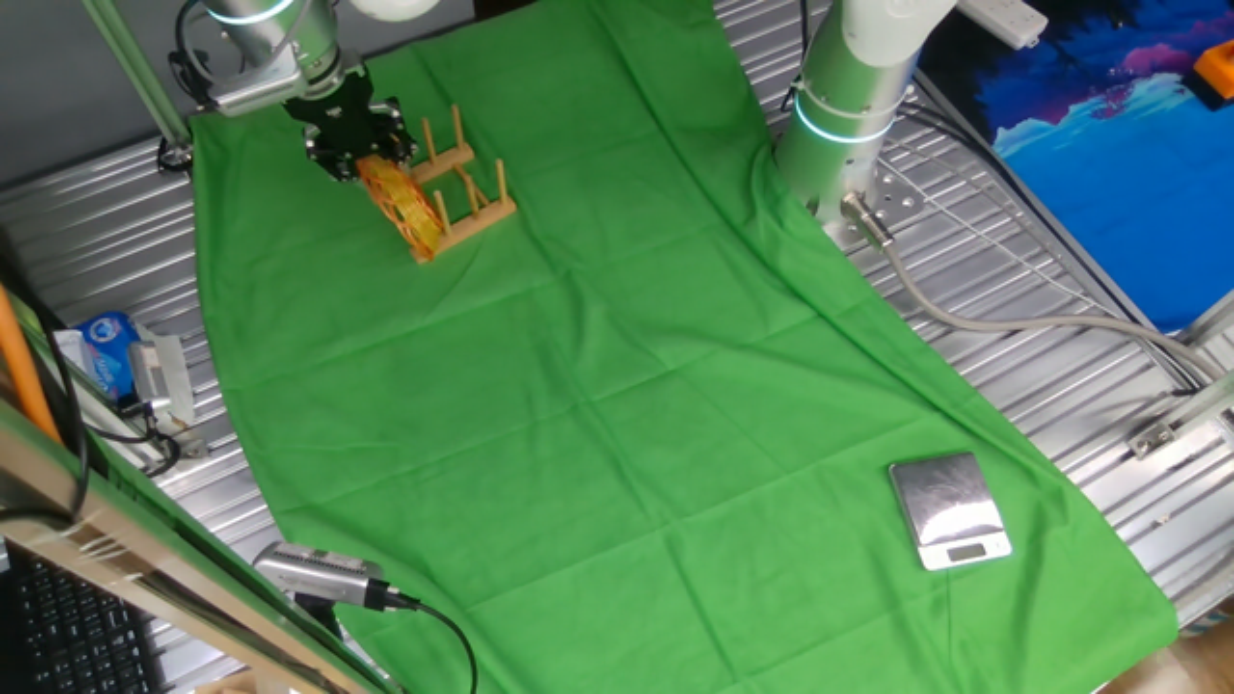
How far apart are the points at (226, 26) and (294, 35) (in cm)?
6.0
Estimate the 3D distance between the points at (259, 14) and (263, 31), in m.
0.02
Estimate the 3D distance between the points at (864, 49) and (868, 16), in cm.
5.0
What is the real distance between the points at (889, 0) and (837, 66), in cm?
11.1
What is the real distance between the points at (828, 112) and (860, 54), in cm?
9.8
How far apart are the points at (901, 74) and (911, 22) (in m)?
0.09
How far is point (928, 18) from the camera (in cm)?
91.2
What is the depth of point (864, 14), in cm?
90.6
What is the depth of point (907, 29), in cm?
92.4
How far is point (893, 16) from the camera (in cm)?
90.6
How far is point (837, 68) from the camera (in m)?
0.99
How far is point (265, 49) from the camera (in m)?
0.82
